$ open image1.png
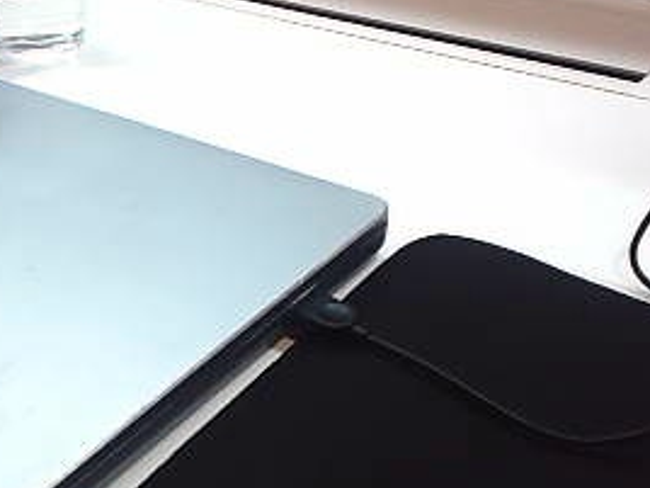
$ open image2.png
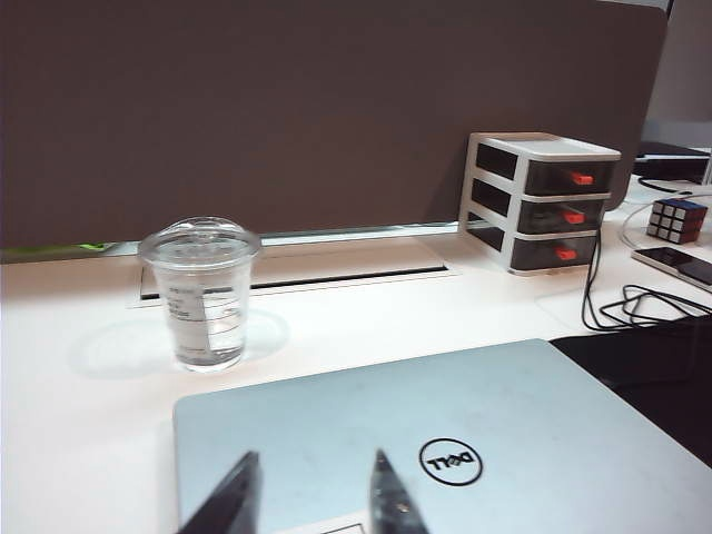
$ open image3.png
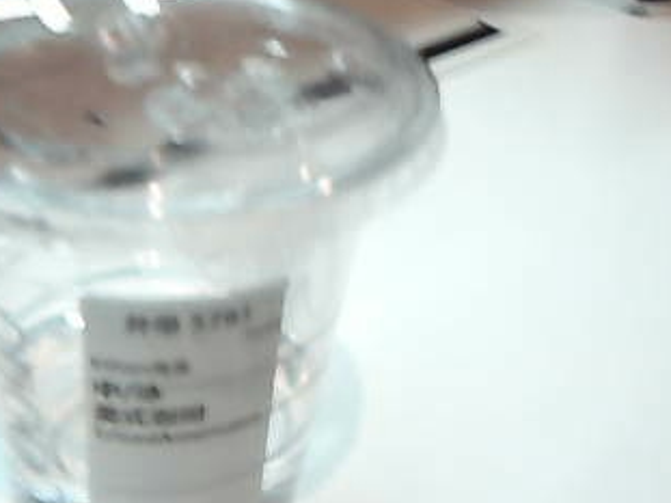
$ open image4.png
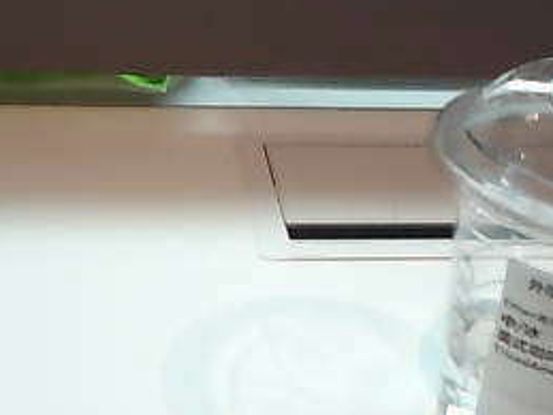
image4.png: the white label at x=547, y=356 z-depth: 10.2 inches
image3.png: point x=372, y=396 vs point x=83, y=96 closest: Point x=83, y=96
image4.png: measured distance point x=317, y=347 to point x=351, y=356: 0.5 inches
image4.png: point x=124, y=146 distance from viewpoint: 18.7 inches
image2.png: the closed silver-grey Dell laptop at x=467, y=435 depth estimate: 13.4 inches
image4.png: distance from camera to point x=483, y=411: 11.0 inches
